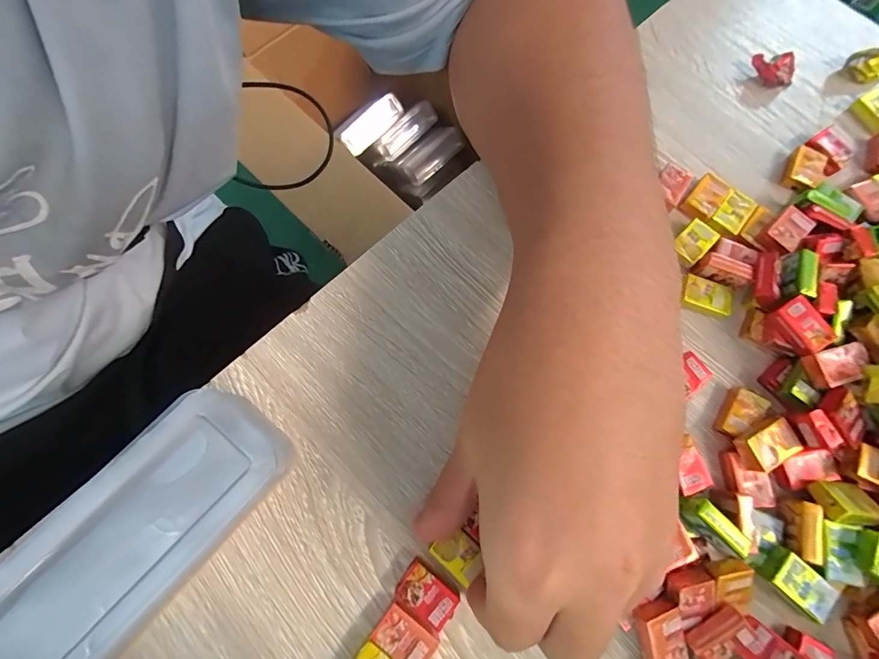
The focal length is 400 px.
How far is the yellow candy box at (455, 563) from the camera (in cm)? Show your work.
Edge pixels: (431, 544), (469, 585)
Actual span ~ 2.5 cm
Span in the image = sqrt((469 - 431)**2 + (585 - 544)**2) = 56 px
Depth = focal length * actual span / span in the image = 400 * 2.5 / 56 = 17.9 cm
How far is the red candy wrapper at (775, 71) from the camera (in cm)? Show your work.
Edge pixels: (751, 64), (795, 64)
Actual span ~ 2.9 cm
Span in the image = 795 - 751 = 44 px
Depth = focal length * actual span / span in the image = 400 * 2.9 / 44 = 26.4 cm
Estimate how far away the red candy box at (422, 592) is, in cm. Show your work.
Edge pixels: (402, 575), (451, 617)
Actual span ~ 2.9 cm
Span in the image = sqrt((451 - 402)**2 + (617 - 575)**2) = 65 px
Depth = focal length * actual span / span in the image = 400 * 2.9 / 65 = 17.8 cm
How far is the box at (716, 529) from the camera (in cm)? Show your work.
Edge pixels: (684, 498), (745, 558)
Actual span ~ 3.8 cm
Span in the image = sqrt((745 - 684)**2 + (558 - 498)**2) = 86 px
Depth = focal length * actual span / span in the image = 400 * 3.8 / 86 = 17.7 cm
